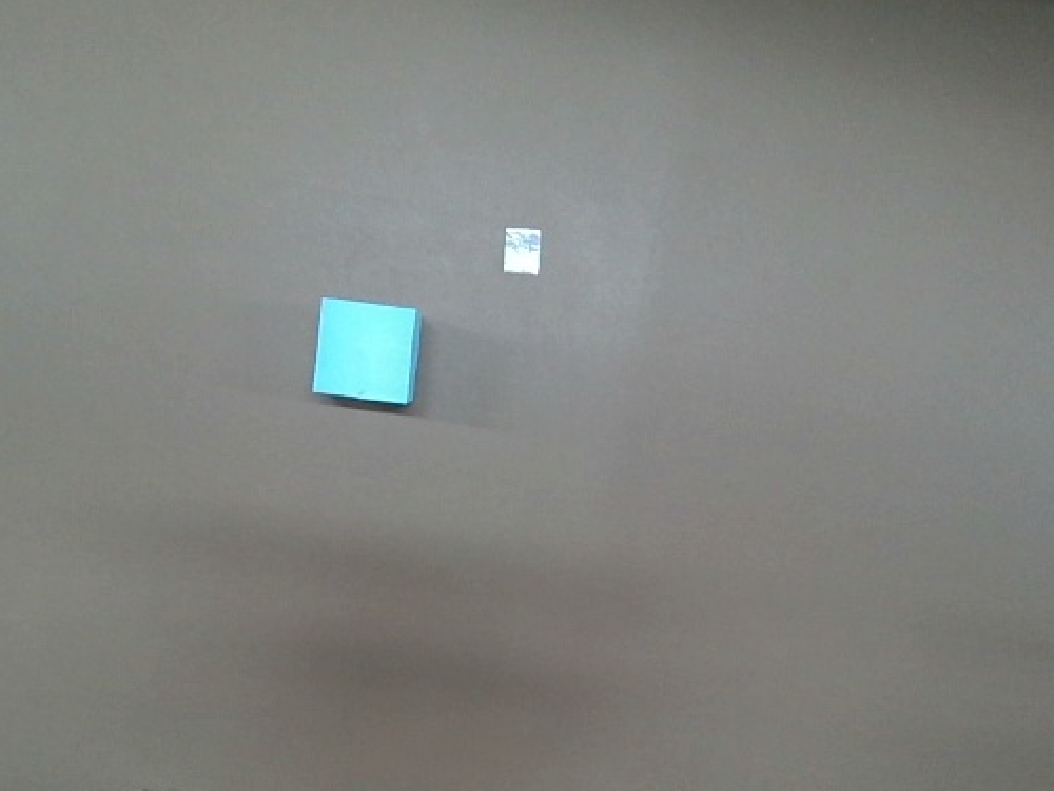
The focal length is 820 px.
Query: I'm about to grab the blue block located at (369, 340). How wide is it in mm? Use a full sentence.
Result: The breadth of the blue block located at (369, 340) is about 65 mm.
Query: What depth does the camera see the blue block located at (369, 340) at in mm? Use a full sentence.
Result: The camera sees the blue block located at (369, 340) at a depth of 536 mm.
